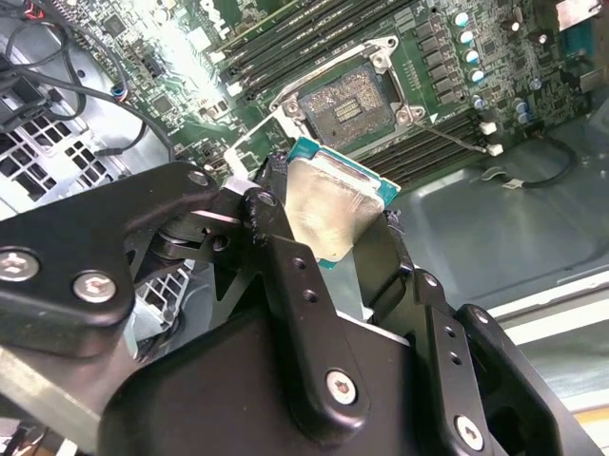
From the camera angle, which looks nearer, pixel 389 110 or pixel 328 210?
pixel 328 210

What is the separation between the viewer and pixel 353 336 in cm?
8.4

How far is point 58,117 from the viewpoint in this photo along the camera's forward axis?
299mm

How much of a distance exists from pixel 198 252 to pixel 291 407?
0.181ft

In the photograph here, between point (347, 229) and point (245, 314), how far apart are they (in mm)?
86

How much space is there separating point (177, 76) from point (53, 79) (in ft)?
0.271

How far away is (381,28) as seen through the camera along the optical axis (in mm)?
254

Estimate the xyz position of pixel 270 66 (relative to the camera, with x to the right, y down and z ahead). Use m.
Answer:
(-0.023, -0.114, 0.267)

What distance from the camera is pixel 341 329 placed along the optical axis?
0.243 ft

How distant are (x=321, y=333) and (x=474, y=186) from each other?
271 mm

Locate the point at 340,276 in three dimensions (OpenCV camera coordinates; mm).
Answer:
(29, 40, 296)

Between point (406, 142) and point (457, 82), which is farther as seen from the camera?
point (406, 142)

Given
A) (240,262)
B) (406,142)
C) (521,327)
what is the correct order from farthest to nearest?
(406,142) > (521,327) > (240,262)

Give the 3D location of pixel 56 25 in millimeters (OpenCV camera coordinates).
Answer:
(-167, -137, 254)

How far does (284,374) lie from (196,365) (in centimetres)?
1.5

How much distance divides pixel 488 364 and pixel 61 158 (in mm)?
314

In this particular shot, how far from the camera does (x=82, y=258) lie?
0.064m

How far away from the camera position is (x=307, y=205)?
149 millimetres

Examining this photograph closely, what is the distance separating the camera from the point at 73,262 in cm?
6.2

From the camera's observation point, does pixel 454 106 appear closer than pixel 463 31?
No

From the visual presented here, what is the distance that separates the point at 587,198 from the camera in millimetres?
232

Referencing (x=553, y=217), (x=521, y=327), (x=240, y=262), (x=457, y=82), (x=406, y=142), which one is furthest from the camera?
(x=406, y=142)

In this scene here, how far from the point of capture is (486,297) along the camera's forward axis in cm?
21.6
